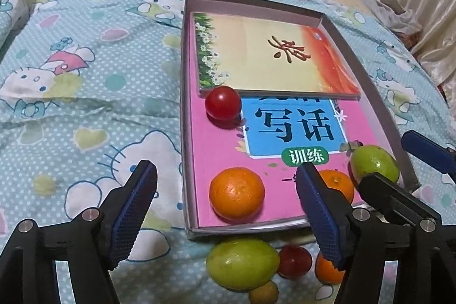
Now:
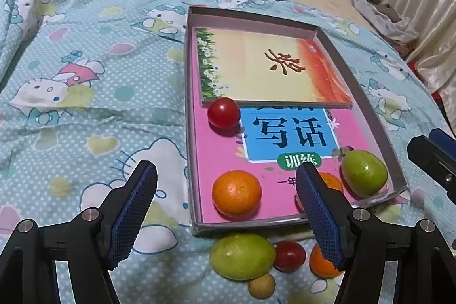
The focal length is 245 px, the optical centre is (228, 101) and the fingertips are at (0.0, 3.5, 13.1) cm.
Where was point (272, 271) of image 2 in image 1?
[275, 278]
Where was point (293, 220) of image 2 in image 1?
[298, 222]
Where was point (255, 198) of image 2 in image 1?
[258, 199]
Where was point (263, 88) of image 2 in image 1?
[266, 76]
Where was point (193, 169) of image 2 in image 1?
[188, 165]
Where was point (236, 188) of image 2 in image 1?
[236, 188]
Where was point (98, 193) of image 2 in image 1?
[84, 192]
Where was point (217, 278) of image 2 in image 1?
[214, 286]
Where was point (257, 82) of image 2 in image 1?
[259, 71]
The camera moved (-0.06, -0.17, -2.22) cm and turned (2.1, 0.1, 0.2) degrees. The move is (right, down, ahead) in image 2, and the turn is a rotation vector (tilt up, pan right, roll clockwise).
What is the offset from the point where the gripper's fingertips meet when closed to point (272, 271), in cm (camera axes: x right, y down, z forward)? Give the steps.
In image 1: (275, 278)
Lens distortion: too large to triangulate
Depth by eye ~ 16.8 cm
Right of the camera ~ 3.7 cm
Down from the camera ~ 14.3 cm
From the fingertips = (right, down, depth) - fingertips = (3.7, 14.3, 16.8) - (0.0, 3.5, 13.1) = (3.7, 10.8, 3.7) cm
Between the fingers? no
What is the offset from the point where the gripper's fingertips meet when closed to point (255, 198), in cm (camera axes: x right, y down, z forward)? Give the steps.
In image 1: (258, 199)
Lens distortion: small
With the camera's turn undone = (258, 199) rotated by (-2.1, -0.1, -0.2) degrees = (258, 209)
Shift in y = 209 - 198 = 11 px
Pixels from centre = 209 - 101 = 108 px
Depth = (focal length * move down - pixels from centre * move ahead) / shift = (245 * (-0.17) - 108 * (-2.22)) / 11 = (-41.65 - (-239.76)) / 11 = 198.11 / 11 = 18.0 cm
Right of the camera ~ 2.1 cm
Down from the camera ~ 7.5 cm
From the fingertips = (right, down, depth) - fingertips = (2.1, 7.5, 18.0) - (0.0, 3.5, 13.1) = (2.1, 4.0, 4.9) cm
Between the fingers? no
